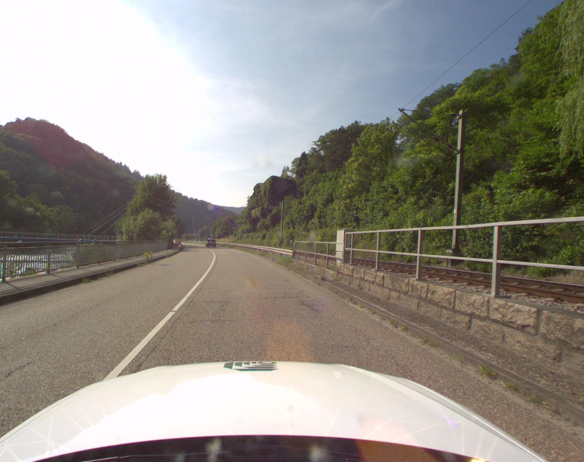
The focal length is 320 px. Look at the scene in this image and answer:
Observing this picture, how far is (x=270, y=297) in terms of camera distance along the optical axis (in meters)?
8.51

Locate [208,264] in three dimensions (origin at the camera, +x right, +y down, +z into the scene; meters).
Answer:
(-5.46, 2.10, 20.22)

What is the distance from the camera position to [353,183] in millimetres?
38412

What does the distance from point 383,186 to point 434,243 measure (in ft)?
47.6

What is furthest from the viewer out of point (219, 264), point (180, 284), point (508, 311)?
point (219, 264)

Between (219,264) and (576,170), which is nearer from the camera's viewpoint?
(576,170)

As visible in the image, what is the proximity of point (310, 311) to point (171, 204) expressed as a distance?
63.3 metres

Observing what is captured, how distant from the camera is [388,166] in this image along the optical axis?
39.6m

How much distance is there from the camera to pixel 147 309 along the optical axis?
6.81 metres

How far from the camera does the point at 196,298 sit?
8317 mm

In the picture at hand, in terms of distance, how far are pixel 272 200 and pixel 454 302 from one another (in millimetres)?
72039

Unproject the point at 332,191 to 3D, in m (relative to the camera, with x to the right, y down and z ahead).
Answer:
(5.04, -5.25, 45.06)

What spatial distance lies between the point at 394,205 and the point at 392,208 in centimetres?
37

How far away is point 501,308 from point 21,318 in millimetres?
8179

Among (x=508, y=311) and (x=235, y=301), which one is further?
(x=235, y=301)

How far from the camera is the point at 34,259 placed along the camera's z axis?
10298mm

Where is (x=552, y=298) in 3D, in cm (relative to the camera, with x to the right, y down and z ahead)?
(536, 142, 767)

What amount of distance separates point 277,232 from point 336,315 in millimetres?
56763

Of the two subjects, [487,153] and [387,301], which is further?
[487,153]

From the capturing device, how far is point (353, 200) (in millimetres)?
37026

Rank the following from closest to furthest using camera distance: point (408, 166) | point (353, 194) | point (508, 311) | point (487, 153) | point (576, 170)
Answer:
point (508, 311), point (576, 170), point (408, 166), point (487, 153), point (353, 194)

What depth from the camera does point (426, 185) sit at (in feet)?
89.3

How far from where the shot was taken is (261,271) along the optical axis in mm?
15460
